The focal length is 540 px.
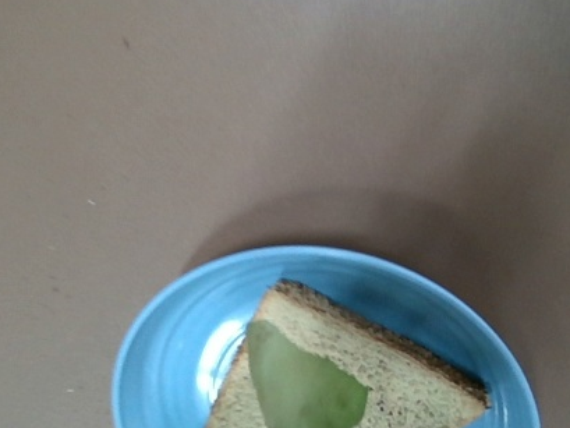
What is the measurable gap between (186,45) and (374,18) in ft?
0.25

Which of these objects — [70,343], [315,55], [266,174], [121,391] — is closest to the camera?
[315,55]

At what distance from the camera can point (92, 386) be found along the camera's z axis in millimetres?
297

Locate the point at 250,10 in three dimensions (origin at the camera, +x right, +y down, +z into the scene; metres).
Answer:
(-0.013, -0.077, 0.213)

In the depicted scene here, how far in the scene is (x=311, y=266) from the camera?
0.22 m

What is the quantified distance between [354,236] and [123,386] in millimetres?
131

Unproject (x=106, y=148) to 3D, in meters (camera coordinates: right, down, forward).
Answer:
(-0.077, -0.028, 0.248)

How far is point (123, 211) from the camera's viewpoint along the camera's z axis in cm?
25.6

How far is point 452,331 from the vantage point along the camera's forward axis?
218mm

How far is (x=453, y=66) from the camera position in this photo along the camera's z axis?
0.654ft

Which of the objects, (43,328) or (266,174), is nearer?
(266,174)

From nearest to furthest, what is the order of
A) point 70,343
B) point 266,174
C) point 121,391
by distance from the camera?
point 266,174, point 121,391, point 70,343

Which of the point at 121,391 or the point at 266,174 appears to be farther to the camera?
the point at 121,391

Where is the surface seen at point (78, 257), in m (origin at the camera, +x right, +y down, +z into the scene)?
(-0.099, 0.021, 0.271)

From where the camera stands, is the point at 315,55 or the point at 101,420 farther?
the point at 101,420

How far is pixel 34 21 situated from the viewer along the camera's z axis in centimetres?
23.8

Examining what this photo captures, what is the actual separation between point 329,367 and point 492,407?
101 mm

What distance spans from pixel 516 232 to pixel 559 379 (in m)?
0.07

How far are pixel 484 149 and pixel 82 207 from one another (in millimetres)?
181

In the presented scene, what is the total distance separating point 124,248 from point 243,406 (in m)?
0.09

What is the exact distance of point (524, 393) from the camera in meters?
0.21

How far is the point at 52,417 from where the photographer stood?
31.2cm

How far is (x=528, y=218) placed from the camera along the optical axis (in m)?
0.21
